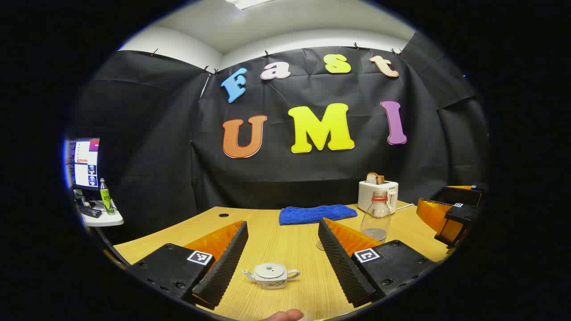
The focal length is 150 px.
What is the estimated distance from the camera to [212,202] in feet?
2.538

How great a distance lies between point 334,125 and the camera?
66.9 cm

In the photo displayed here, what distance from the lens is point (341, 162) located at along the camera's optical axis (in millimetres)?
655

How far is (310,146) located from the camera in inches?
27.02

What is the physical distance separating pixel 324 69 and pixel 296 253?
1057mm

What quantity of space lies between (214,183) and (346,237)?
827 millimetres

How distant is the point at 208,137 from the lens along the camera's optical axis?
2.625ft

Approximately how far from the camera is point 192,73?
0.749m

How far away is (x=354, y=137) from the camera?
64.8 cm

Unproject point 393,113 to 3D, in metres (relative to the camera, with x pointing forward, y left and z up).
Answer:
(0.568, -0.610, 0.312)

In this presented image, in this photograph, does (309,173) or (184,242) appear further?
(309,173)

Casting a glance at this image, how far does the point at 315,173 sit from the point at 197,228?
0.594 metres

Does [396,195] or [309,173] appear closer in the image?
[396,195]

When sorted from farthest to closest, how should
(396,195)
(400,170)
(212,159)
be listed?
(212,159)
(400,170)
(396,195)

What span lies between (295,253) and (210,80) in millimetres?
1393

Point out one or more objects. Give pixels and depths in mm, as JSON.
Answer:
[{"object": "table", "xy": [285, 240], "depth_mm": 374}]

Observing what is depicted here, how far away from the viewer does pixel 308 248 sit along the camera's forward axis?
0.324 meters

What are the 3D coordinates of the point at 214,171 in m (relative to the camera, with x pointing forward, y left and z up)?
(0.764, 0.417, -0.066)
